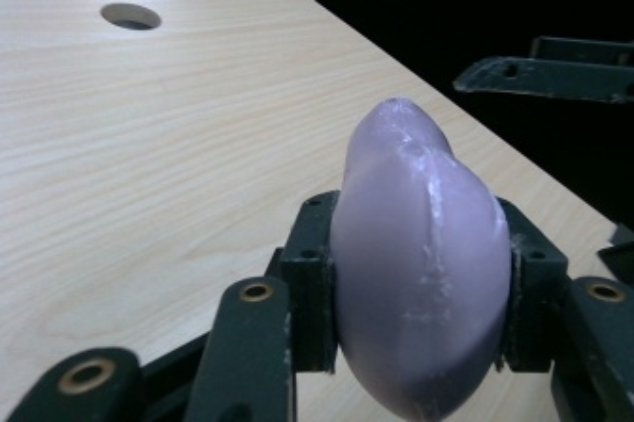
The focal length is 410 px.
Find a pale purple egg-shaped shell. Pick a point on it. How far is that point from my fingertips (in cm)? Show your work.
Where the fingertips would meet: pixel (406, 223), depth ≈ 11.4 cm
Pale purple egg-shaped shell: pixel (419, 242), depth ≈ 6.4 cm
Forward = object depth − fingertip depth = 6.4 − 11.4 = -5.0 cm
Right of the fingertips ≈ -0.2 cm
Down from the fingertips ≈ 0.0 cm
Total distance = √(forward² + right² + down²) = √((-5.0)² + (-0.2)² + 0.0²) = 5.0 cm
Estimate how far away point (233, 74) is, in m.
0.388
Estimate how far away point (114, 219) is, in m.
0.240
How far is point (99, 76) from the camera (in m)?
0.322
